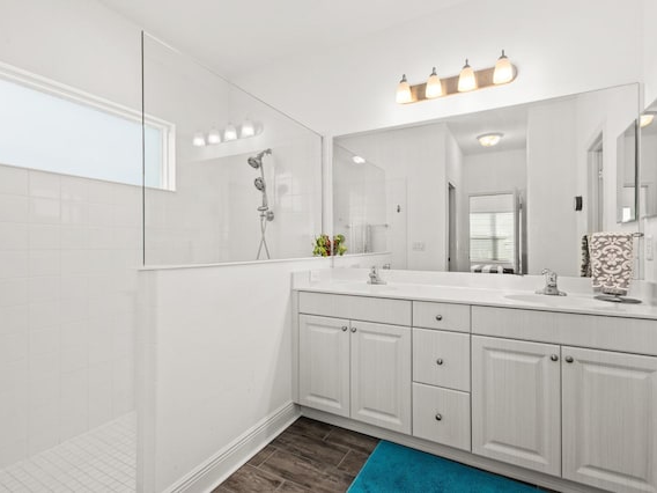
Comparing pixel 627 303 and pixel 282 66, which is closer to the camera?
pixel 627 303

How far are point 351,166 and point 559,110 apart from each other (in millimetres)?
1323

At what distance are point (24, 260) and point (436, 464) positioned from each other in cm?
242

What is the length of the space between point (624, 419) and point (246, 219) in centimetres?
192

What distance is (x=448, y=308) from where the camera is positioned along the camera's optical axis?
1.69 m

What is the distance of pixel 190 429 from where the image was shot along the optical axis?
1499 millimetres

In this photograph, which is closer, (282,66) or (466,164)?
(466,164)

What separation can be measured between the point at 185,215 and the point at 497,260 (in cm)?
177

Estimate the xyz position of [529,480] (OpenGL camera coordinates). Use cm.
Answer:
(94, -110, -157)

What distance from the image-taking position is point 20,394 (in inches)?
70.3

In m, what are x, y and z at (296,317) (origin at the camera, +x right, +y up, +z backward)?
(-0.21, -0.46, -2.18)

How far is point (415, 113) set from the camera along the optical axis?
229 centimetres

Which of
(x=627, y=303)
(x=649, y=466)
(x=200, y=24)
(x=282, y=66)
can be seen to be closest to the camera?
(x=649, y=466)

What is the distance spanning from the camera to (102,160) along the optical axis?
86.6 inches

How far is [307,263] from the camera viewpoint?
2381mm

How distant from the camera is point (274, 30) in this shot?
8.03ft

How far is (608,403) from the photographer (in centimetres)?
136

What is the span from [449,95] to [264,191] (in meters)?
1.35

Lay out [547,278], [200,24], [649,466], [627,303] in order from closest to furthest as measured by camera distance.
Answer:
[649,466], [627,303], [547,278], [200,24]

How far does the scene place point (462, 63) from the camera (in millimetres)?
2140

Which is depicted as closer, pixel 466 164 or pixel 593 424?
pixel 593 424

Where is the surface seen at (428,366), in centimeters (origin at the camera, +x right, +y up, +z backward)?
(52, -62, -173)

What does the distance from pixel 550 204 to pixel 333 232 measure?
1.42m
